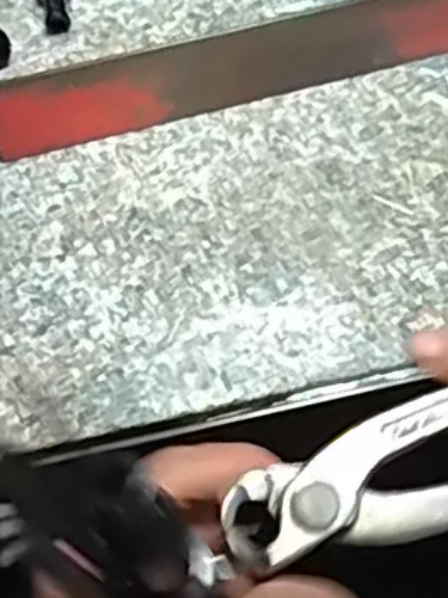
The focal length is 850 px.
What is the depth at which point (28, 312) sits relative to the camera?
0.37m

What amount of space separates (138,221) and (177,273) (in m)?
0.03

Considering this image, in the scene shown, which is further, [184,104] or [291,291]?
[184,104]

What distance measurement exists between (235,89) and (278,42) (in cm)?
3.1

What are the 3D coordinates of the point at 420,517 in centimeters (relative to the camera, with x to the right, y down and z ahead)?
(5.4, 6.0, 23.6)

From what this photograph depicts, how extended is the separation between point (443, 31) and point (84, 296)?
0.23 m

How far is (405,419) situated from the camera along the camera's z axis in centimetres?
23.7

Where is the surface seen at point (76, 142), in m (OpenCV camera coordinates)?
(-0.072, -0.076, 0.410)

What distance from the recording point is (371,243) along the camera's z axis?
0.39 m

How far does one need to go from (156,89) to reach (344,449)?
0.23 meters

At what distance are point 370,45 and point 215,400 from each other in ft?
0.67

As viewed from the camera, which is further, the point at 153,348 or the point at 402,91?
the point at 402,91

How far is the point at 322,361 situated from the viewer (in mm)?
359

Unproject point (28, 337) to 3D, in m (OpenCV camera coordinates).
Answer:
(-0.083, 0.016, 0.362)

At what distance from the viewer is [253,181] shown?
40.1 centimetres

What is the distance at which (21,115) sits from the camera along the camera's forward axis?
0.40m

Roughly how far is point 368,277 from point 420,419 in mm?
148

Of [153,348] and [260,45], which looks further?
[260,45]

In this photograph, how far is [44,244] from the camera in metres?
0.38

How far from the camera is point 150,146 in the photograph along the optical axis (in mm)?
410

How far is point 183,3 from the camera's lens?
456 mm
